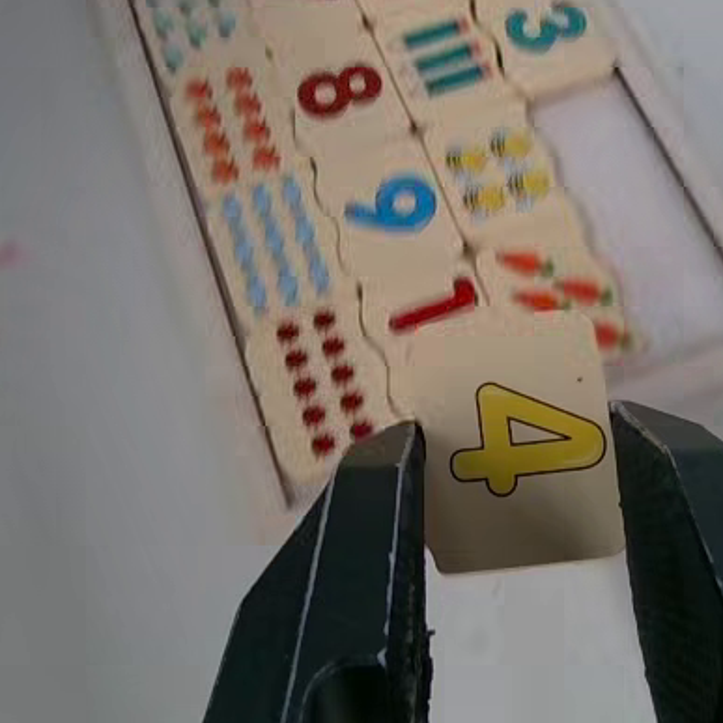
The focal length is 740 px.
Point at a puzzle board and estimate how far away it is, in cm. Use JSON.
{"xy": [441, 126], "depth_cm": 18.0}
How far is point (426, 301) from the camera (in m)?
0.165
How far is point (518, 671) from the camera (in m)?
0.145
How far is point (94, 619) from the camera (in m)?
0.149
